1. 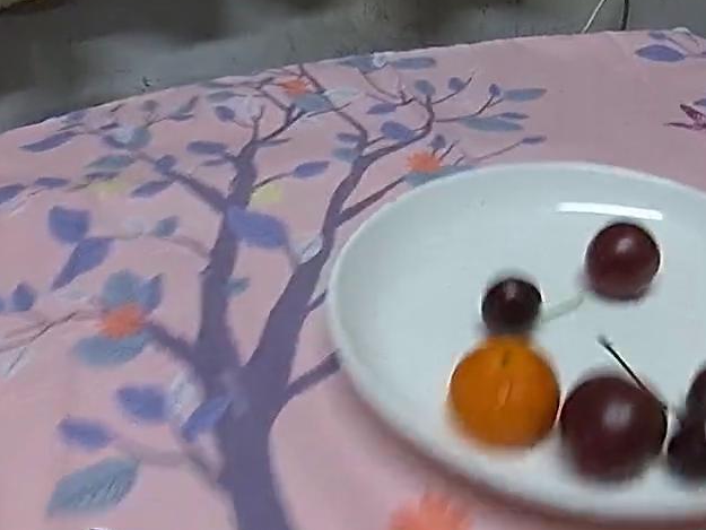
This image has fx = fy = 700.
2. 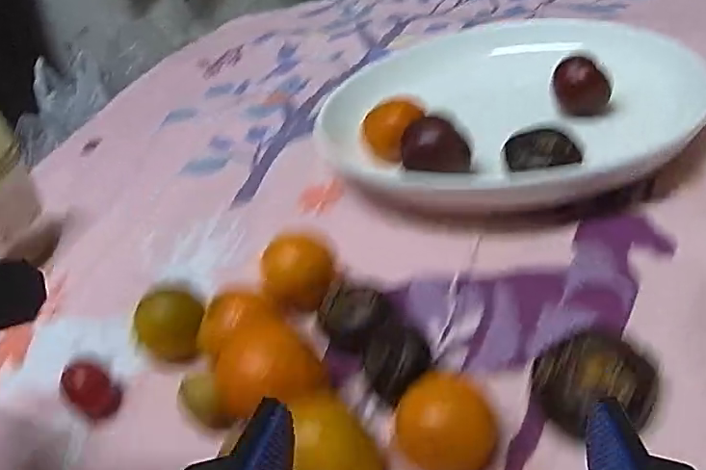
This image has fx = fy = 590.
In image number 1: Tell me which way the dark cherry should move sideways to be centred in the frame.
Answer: left
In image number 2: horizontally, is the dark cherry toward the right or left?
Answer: right
